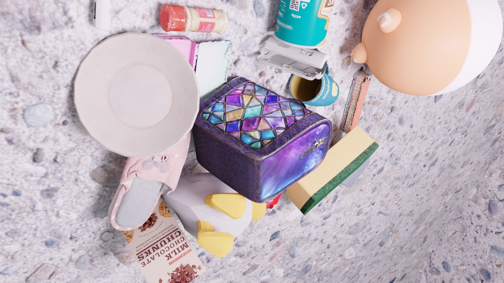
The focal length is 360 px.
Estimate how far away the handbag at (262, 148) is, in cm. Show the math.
Edges: (200, 103), (310, 173)
True size: about 24.2 cm
Size in pixels = sqrt((310 - 200)^2 + (173 - 103)^2) = 130 px
Distance = focal length * true size / size in pixels = 360 * 24.2 / 130 = 67.0 cm
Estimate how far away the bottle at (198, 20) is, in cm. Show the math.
Edges: (159, 16), (227, 24)
True size: about 11.0 cm
Size in pixels = sqrt((227 - 159)^2 + (24 - 16)^2) = 68 px
Distance = focal length * true size / size in pixels = 360 * 11.0 / 68 = 58.2 cm
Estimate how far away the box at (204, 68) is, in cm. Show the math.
Edges: (154, 34), (226, 81)
True size: about 15.7 cm
Size in pixels = sqrt((226 - 154)^2 + (81 - 34)^2) = 86 px
Distance = focal length * true size / size in pixels = 360 * 15.7 / 86 = 65.7 cm
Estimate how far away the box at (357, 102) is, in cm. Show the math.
Edges: (364, 71), (347, 133)
True size: about 17.5 cm
Size in pixels = sqrt((364 - 347)^2 + (133 - 71)^2) = 64 px
Distance = focal length * true size / size in pixels = 360 * 17.5 / 64 = 98.4 cm
